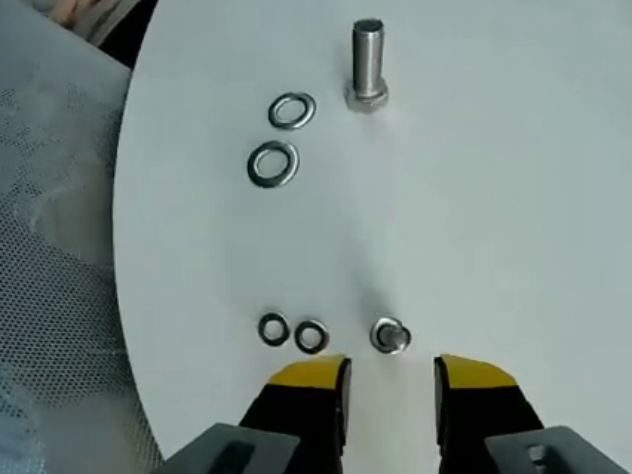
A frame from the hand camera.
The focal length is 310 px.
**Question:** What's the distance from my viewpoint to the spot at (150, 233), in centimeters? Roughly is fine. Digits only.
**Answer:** 21

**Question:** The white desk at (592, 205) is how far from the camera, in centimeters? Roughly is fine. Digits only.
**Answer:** 17

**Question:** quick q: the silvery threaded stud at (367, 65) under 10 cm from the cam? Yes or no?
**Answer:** No.

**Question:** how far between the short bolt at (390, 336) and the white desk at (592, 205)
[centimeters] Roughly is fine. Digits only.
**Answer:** 18

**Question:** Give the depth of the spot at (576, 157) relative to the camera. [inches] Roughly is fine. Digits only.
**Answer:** 7

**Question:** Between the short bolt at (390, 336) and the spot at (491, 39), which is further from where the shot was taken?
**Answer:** spot at (491, 39)

